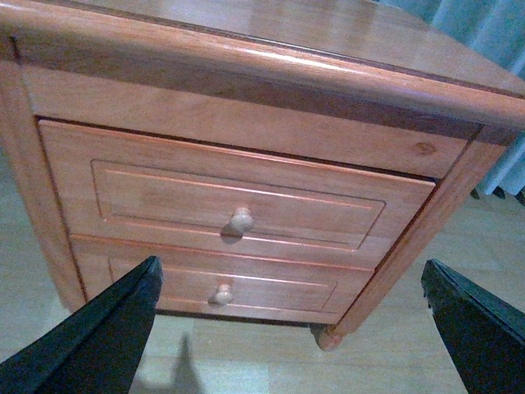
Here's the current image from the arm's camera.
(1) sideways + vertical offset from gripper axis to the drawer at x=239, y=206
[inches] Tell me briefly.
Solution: The gripper should go 1.3 in left and 3.9 in down.
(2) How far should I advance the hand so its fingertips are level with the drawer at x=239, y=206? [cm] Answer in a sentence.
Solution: To be level with the drawer at x=239, y=206, the gripper must still advance 20.7 cm.
